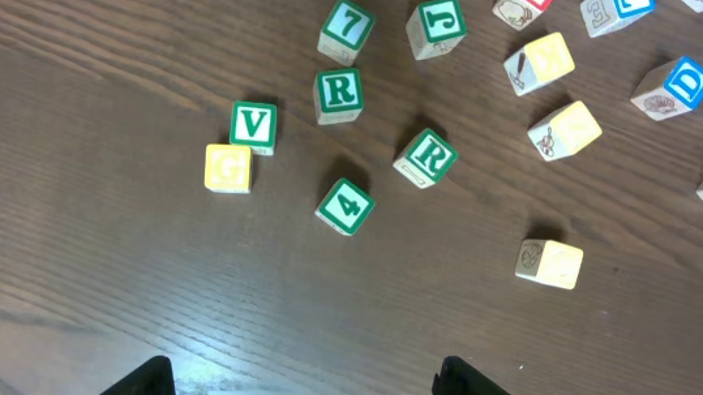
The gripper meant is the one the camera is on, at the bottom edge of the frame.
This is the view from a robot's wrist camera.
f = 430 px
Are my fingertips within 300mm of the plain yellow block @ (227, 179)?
Yes
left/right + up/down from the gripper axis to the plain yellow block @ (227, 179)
51mm left and 24mm down
